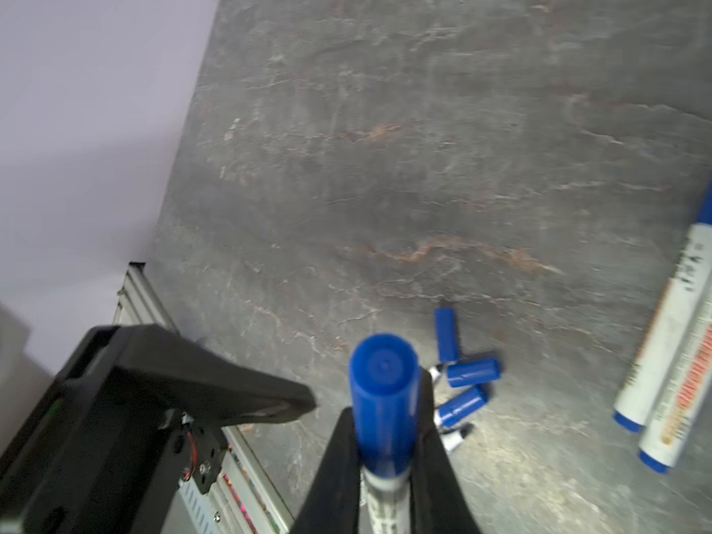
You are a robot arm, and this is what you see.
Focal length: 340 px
How wide is the blue pen cap @ [384, 370] from the gripper's point of view? Answer in a sentence. The true width of the blue pen cap @ [384, 370] is 1.2 cm.
So how far away from us is the blue pen cap @ [384, 370] in this picture? Answer in a sentence. Looking through the camera, the blue pen cap @ [384, 370] is about 6.2 cm away.
